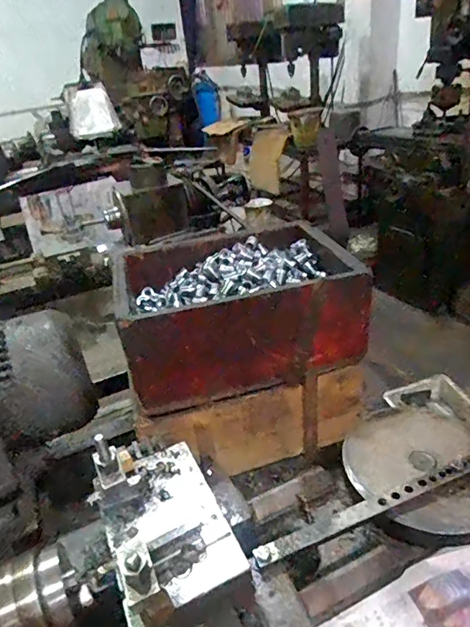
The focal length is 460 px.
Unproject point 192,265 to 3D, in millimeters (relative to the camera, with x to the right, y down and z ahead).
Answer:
(-74, -82, 791)

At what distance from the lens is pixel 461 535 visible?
48.2 centimetres

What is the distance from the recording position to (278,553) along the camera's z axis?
46.9 cm

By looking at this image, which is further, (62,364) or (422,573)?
(62,364)

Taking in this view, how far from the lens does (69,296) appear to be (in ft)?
4.21

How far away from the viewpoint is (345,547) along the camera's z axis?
1.698 ft

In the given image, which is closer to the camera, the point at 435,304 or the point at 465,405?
the point at 465,405

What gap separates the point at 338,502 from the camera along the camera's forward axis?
0.57 m

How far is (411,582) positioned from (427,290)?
1576 millimetres

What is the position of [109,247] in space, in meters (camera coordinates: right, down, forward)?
(-0.386, -0.202, 1.412)

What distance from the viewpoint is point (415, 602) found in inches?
20.73

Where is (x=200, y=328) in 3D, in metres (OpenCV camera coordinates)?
(-0.046, 0.019, 0.606)

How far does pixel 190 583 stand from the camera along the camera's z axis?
0.41 metres

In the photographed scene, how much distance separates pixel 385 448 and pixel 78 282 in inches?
37.47

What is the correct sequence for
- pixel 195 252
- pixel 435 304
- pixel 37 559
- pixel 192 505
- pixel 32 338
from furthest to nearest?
pixel 435 304 > pixel 195 252 > pixel 32 338 > pixel 192 505 > pixel 37 559

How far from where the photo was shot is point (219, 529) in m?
0.45

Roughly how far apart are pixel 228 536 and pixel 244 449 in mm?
275

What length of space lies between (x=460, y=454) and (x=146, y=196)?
3.627 ft

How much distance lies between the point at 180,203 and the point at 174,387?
868mm

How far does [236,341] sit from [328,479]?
0.21 metres

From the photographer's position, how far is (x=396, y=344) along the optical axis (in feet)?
6.27

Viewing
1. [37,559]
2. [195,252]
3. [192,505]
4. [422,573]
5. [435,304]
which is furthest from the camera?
[435,304]

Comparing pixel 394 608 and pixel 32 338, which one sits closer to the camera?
pixel 394 608
